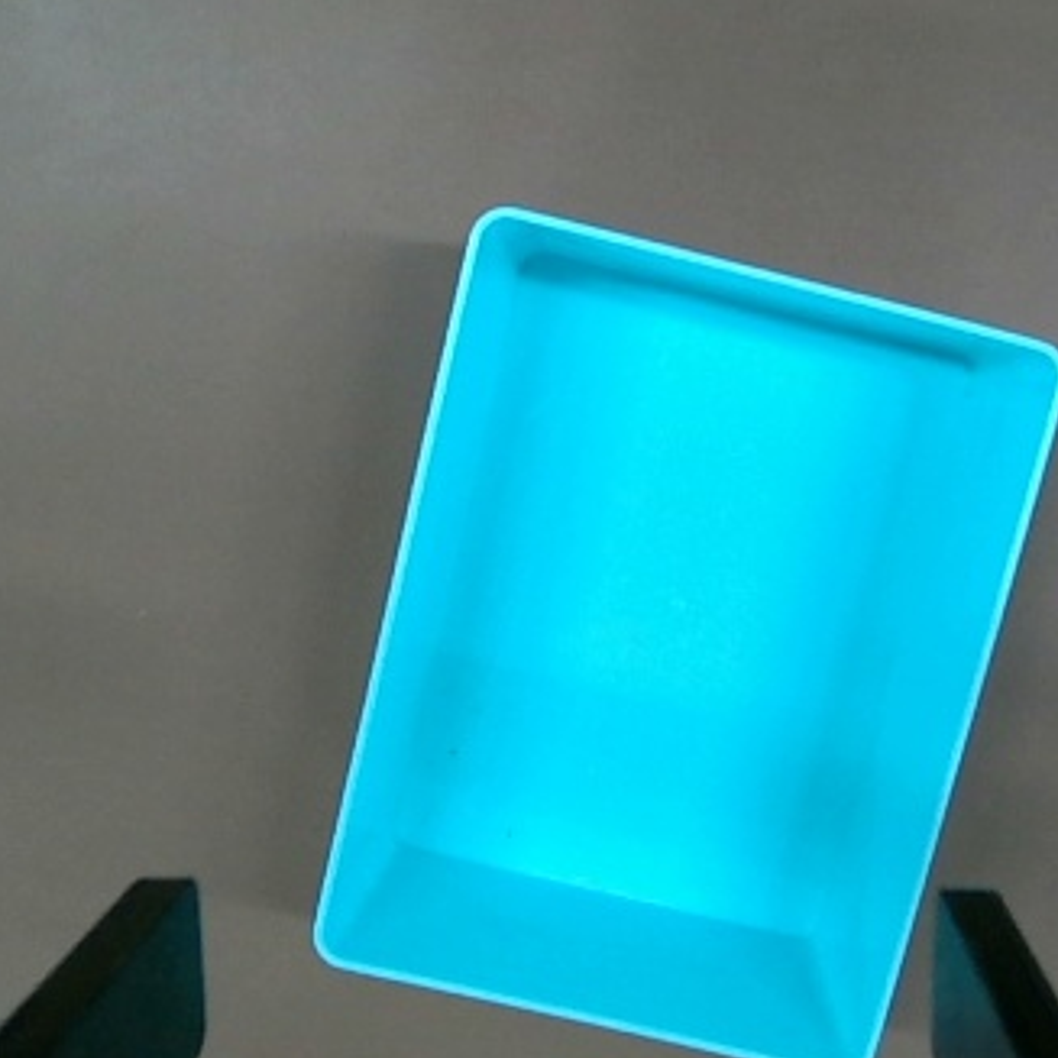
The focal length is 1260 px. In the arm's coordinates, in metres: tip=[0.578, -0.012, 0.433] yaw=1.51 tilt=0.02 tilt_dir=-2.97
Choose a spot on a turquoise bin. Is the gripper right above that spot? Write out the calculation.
Turquoise bin: at (723, 506)
Spot straight below the gripper: (634, 496)
Error right in the picture ≈ 0.042 m
Error up in the picture ≈ -0.005 m
Picture right, in the arm's axes = (cos(yaw), sin(yaw)) = (cos(1.51), sin(1.51)) = (0.061, 0.998)
Picture up, in the arm's axes = (-sin(yaw), cos(yaw)) = (-0.998, 0.061)
Move = error right * picture right + error up * picture up = 0.042 * (0.061, 0.998) + (-0.005) * (-0.998, 0.061) = (0.008, 0.042) m
Goal = tip + move = (0.578, -0.012) + (0.008, 0.042) = (0.586, 0.030) m
Length of the move = sqrt(0.008^2 + 0.042^2) = 0.043 m
Lined up (within 0.02 m)? 0.043 >= 0.02, so no
